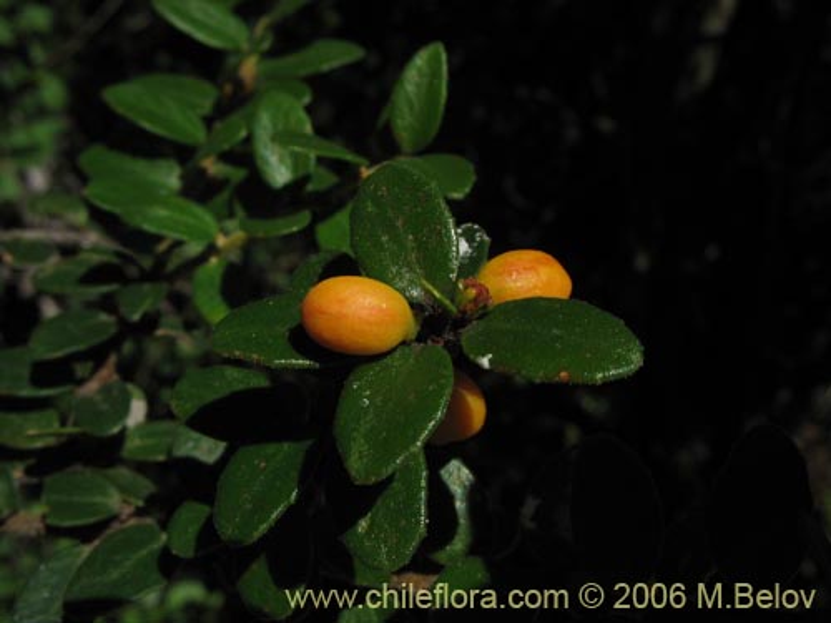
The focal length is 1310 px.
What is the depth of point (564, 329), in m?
0.148
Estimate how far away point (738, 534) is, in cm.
16.2
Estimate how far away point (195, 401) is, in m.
0.174
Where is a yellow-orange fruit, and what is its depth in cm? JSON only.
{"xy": [356, 316], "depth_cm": 14.6}
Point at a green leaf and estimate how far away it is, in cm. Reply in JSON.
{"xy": [554, 343], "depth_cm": 14.7}
